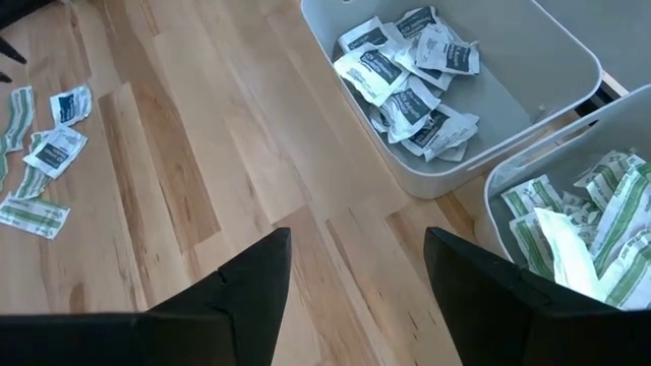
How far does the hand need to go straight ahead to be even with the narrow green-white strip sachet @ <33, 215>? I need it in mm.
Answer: 219
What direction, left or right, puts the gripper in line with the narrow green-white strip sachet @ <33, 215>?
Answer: left
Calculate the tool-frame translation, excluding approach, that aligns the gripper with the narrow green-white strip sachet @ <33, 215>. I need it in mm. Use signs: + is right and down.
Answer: -331, 100
